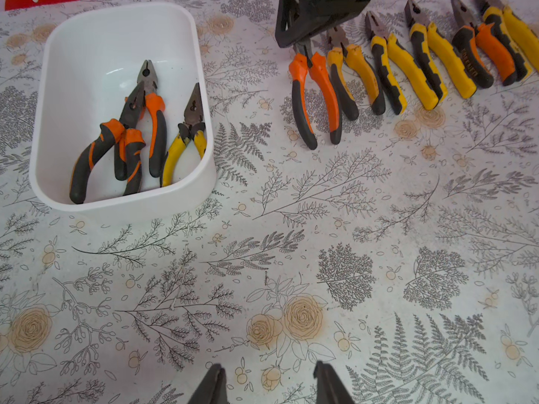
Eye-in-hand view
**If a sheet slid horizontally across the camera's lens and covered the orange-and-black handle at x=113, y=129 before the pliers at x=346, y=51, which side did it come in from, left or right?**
left

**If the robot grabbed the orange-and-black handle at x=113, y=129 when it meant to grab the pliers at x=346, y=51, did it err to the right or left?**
left

